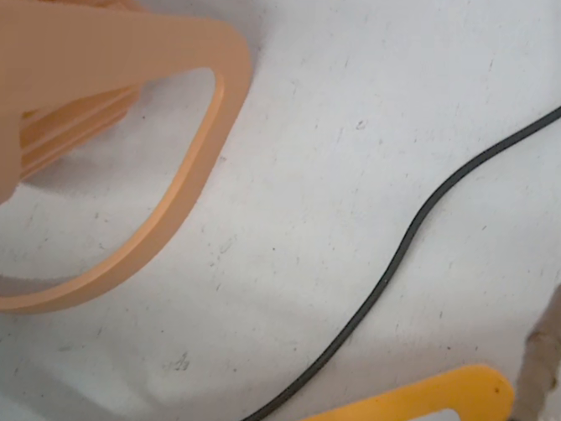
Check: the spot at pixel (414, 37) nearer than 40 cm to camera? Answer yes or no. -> yes
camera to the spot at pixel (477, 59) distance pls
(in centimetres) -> approx. 18.9 cm
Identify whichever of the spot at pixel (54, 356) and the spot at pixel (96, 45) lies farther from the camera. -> the spot at pixel (54, 356)
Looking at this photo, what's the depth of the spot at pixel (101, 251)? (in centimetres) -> approx. 20.3 cm
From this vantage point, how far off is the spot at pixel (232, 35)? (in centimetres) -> approx. 18.2 cm
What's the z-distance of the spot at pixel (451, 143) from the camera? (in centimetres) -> approx. 18.3 cm
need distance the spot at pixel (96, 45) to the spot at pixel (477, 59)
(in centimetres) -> approx. 12.1 cm
